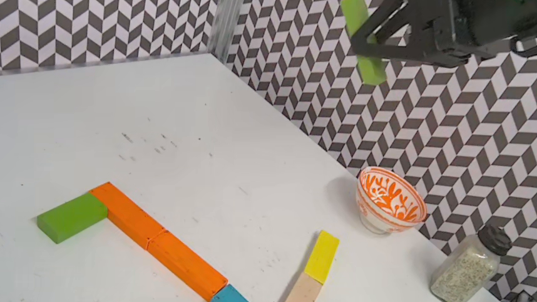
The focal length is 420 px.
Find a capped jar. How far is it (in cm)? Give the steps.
Position in the image: (465, 270)
Opposite edges: (441, 300), (502, 229)
Apparent span = sqrt((502 - 441)^2 + (300 - 229)^2) = 94 px
Real span: about 11.8 cm
Depth = focal length * real span / apparent span = 420 * 11.8 / 94 = 52.7 cm
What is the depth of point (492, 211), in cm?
66.7
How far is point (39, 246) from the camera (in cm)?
40.8
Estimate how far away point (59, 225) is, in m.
0.419
